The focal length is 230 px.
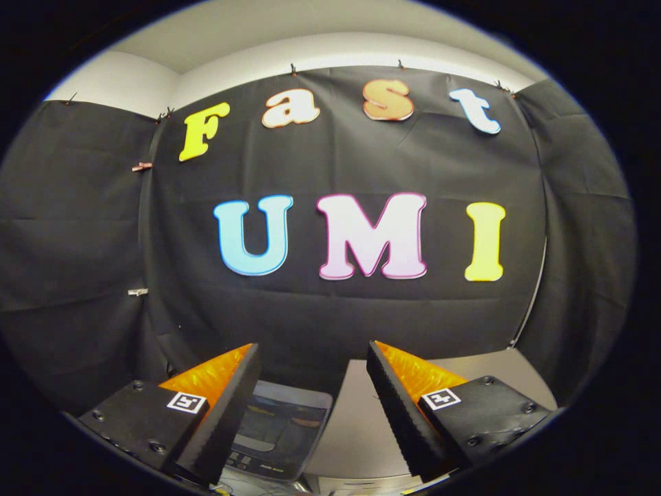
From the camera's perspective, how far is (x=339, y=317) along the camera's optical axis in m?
0.749

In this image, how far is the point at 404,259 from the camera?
27.78 inches

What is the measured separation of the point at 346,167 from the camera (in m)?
0.730

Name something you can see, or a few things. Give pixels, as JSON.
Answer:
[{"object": "pale tabletop", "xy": [507, 372]}]

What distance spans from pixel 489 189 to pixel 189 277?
128.3cm

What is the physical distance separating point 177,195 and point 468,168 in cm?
123.0

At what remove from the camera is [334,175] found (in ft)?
2.423

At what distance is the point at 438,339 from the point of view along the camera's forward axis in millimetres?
683

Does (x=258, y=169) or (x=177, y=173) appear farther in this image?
(x=177, y=173)

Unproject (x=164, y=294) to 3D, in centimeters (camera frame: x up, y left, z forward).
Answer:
(-26.4, 83.7, 89.8)

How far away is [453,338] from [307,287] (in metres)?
0.584

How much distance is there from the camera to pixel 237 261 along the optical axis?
2.678 feet

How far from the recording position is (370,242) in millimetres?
726

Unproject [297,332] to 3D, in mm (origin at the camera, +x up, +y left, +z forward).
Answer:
(-358, 118, 777)

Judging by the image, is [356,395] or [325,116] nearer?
[356,395]

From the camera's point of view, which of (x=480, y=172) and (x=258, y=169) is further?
(x=258, y=169)

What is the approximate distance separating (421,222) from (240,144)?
0.785 m

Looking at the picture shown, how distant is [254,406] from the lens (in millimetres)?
434
